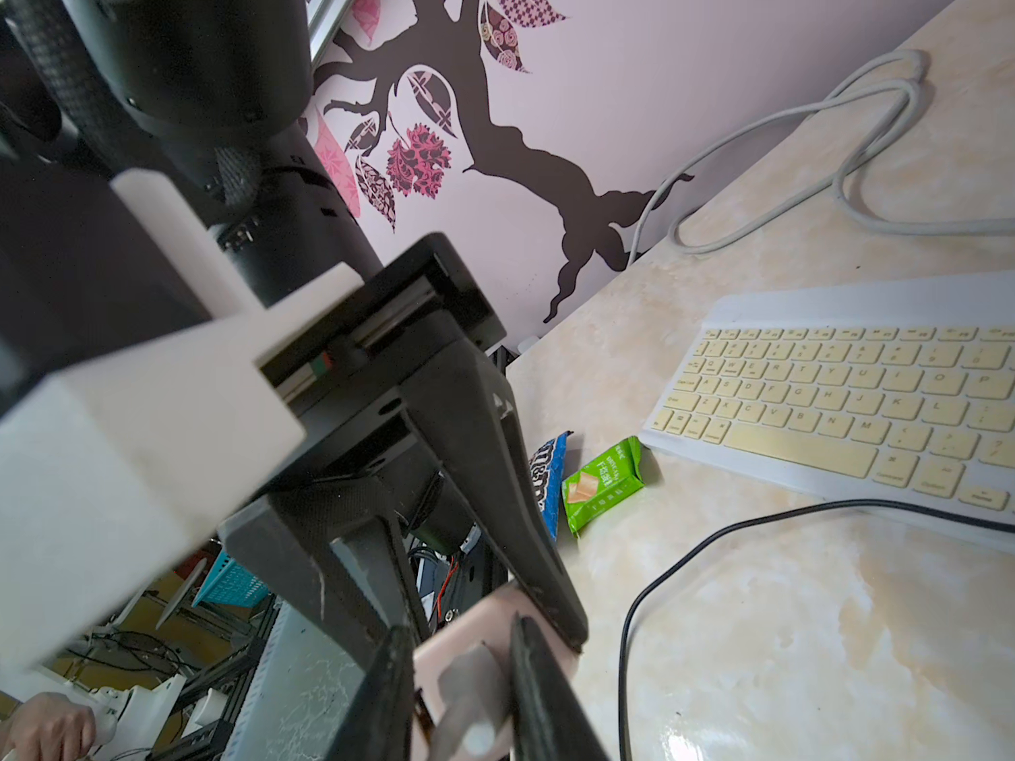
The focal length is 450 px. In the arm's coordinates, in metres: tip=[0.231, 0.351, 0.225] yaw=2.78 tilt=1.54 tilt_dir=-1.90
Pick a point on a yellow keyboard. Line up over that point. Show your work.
Yellow keyboard: pixel (956, 414)
Going straight down, the gripper lands at: (507, 681)
Offset right in the picture ≈ 0.165 m
Offset up in the picture ≈ 0.143 m
Picture right, in the arm's axes = (cos(yaw), sin(yaw)) = (cos(2.78), sin(2.78)) = (-0.935, 0.354)
Picture up, in the arm's axes = (-sin(yaw), cos(yaw)) = (-0.354, -0.935)
Move = offset right × picture right + offset up × picture up = 0.165 × (-0.935, 0.354) + 0.143 × (-0.354, -0.935) = (-0.205, -0.075) m
Goal = tip + move = (0.231, 0.351) + (-0.205, -0.075) = (0.026, 0.276) m
Length of the move = √((-0.205)² + (-0.075)²) = 0.218 m
Lined up before moving (within 0.02 m)? 0.218 ≥ 0.02, so no
